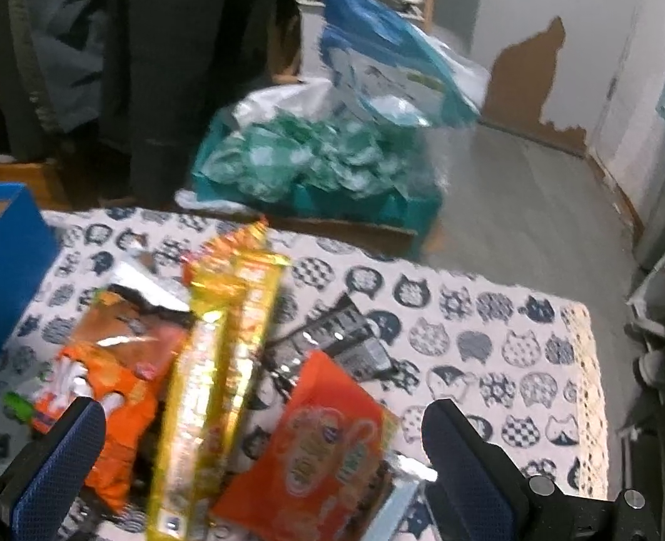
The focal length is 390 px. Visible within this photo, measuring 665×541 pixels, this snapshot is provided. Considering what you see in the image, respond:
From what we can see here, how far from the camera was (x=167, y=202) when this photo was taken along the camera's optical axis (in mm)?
529

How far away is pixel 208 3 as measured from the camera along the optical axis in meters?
0.38

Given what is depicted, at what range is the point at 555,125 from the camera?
1.43 metres

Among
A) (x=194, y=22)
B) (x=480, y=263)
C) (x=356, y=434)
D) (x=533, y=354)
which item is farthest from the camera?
(x=480, y=263)

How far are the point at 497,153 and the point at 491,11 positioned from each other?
568mm

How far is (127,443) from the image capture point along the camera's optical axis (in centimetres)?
20.7

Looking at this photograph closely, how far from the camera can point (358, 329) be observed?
1.099 feet

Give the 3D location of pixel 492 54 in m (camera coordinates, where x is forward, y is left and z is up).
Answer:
(1.274, -0.669, 0.850)

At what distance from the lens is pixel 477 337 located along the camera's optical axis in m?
0.37

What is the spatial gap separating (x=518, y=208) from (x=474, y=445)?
1.25m

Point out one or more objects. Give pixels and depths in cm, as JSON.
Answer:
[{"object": "black packet", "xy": [331, 335], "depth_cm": 32.7}, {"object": "long yellow packet", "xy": [212, 391], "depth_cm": 24.2}, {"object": "red-orange packet", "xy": [324, 466], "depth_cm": 25.5}]

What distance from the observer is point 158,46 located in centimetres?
39.5

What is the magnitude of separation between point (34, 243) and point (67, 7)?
0.42 meters

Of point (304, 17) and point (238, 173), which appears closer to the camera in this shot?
point (238, 173)

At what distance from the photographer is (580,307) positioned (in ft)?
1.28

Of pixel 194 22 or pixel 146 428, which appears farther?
pixel 194 22

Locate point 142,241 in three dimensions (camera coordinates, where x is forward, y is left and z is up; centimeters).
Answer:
(39.2, 21.0, 3.5)

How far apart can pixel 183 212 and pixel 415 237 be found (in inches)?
13.57
